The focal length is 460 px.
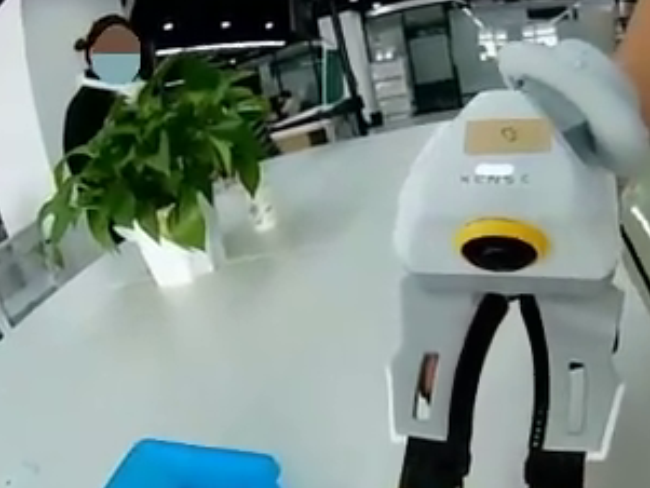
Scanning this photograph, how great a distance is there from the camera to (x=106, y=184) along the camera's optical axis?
59.1 cm

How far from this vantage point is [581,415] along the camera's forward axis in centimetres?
13.3

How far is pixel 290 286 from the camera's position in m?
0.58

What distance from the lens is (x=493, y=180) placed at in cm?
11.5

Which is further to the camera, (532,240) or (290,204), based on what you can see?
(290,204)

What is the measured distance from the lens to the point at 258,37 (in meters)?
5.43

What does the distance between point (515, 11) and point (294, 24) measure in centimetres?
471.0

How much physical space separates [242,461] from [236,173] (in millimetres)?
493

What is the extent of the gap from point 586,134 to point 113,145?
0.63m

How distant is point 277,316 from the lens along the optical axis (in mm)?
506

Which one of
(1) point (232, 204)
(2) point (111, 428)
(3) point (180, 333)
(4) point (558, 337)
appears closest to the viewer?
(4) point (558, 337)

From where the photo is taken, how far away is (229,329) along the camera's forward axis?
0.52 metres

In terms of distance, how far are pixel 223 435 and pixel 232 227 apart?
0.67 metres

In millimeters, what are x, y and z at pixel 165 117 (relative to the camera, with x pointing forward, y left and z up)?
(578, 223, 172)

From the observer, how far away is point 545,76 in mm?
124

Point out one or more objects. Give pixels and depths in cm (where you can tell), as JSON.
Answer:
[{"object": "potted plant", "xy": [169, 156], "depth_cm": 54.9}, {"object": "white pillar", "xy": [16, 70]}]

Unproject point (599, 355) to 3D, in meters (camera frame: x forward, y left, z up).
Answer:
(0.139, -0.098, -0.039)

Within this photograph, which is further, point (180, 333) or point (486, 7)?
point (486, 7)
